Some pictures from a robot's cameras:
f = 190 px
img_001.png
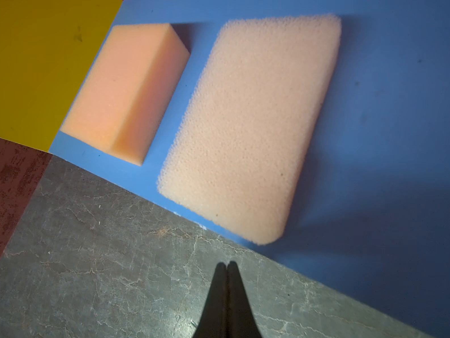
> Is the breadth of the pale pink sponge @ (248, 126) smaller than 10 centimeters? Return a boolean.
True
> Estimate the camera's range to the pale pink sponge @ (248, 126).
Roughly 9.5 centimeters
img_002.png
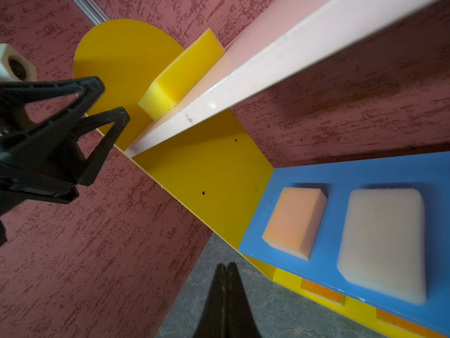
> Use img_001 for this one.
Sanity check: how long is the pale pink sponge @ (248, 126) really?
Roughly 11.0 centimeters
